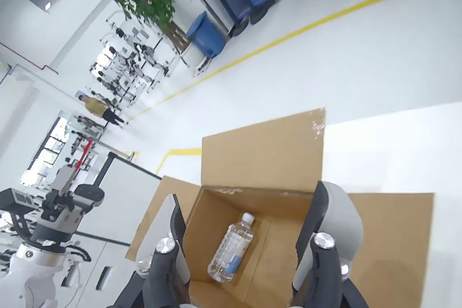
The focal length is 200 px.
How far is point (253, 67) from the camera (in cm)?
244.7
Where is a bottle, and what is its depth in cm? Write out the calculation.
Position in the image: (222, 269)
Edge pixels: (216, 280), (250, 214)
Span in the image = √((250 - 216)² + (280 - 214)²) = 74 px
Physical span ≈ 17.7 cm
Depth = focal length × physical span / span in the image = 200 × 17.7 / 74 = 47.8 cm
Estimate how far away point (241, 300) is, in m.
0.46
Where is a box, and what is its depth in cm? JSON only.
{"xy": [261, 169], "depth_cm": 34.4}
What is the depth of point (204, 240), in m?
0.49
